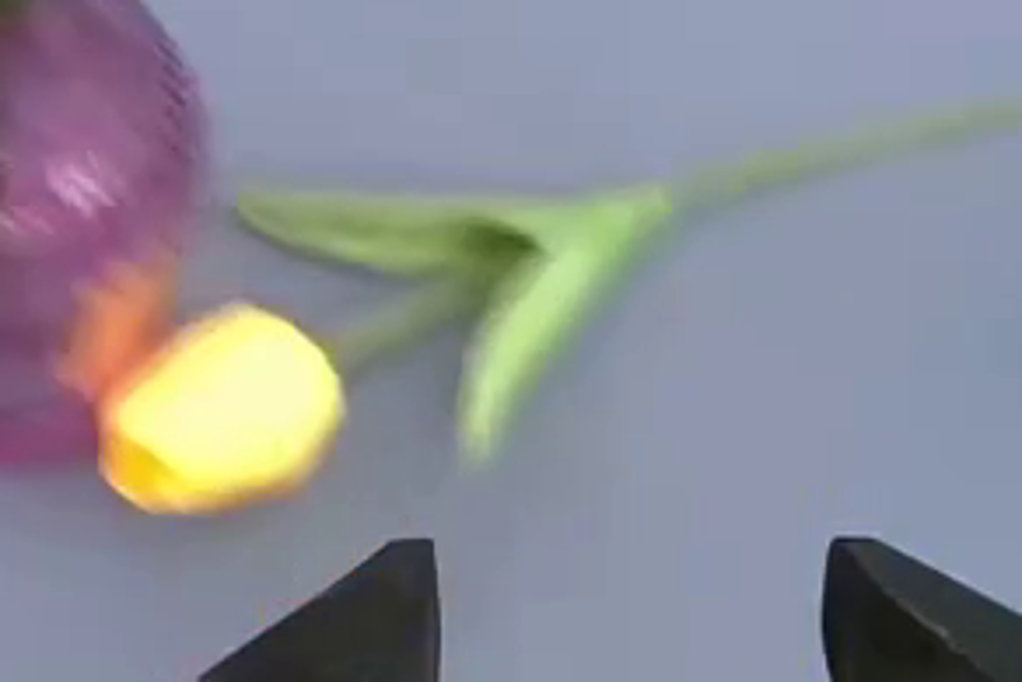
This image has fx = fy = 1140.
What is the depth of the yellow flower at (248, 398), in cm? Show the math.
True size ≈ 4.6 cm
Edge pixels: (137, 502), (311, 340)
Apparent size = sqrt((311 - 137)^2 + (502 - 340)^2) = 238 px
Depth = focal length * true size / apparent size = 1140 * 4.6 / 238 = 22.0 cm
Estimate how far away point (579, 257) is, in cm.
28.8
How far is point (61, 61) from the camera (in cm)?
13.9
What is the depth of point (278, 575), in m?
0.248
